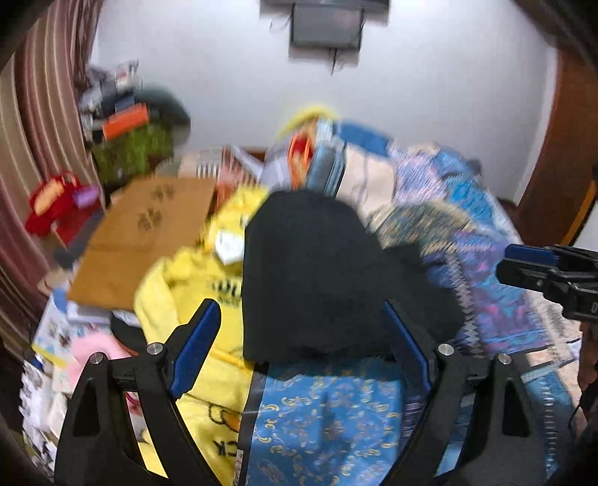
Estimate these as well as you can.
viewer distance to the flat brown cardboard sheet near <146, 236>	44.0 centimetres
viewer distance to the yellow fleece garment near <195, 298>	27.6 centimetres
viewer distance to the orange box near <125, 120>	76.8 centimetres
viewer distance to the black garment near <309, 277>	21.9 centimetres
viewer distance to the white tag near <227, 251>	31.5 centimetres
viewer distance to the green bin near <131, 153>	89.8 centimetres
